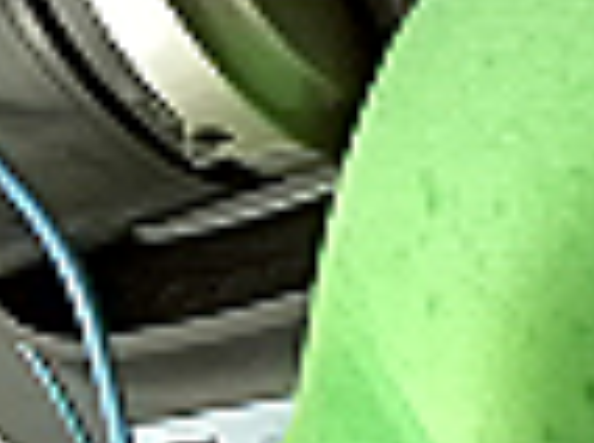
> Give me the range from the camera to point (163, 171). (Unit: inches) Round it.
7
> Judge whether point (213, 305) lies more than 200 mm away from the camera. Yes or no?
Yes
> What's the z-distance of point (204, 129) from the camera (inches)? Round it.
7
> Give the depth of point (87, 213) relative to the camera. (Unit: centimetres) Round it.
20
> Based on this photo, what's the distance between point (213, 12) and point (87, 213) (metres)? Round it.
0.07
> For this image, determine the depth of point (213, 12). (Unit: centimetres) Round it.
15
